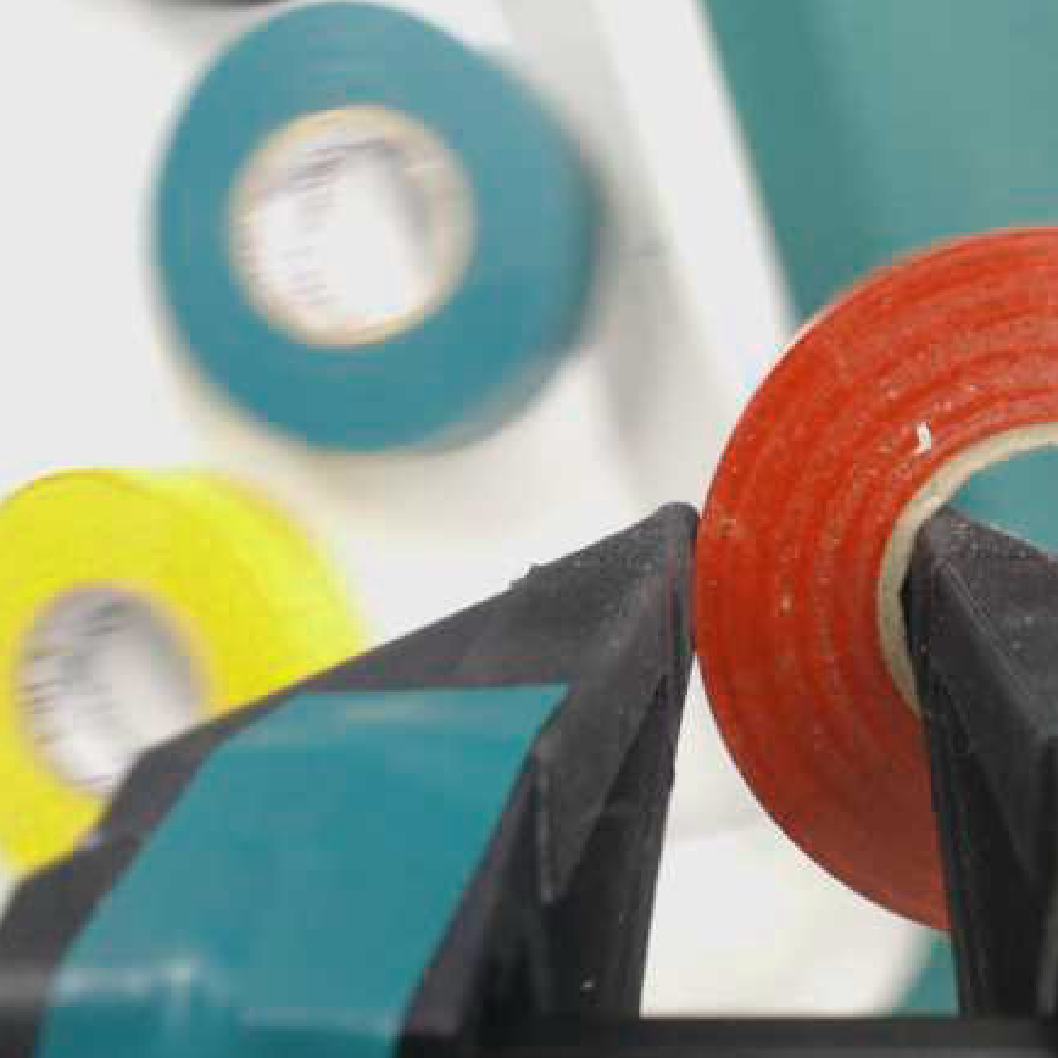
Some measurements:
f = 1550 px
Camera-to-yellow tape roll near (166, 598) range? Tell me briefly. Maybe 25.0 centimetres.
Camera distance of the blue tape roll near (437, 379)? Tell me briefly. Depth: 23.8 centimetres.
I'm about to grab the blue tape roll near (437, 379). How wide is it? Answer in a sentence. My estimate is 7.2 centimetres.
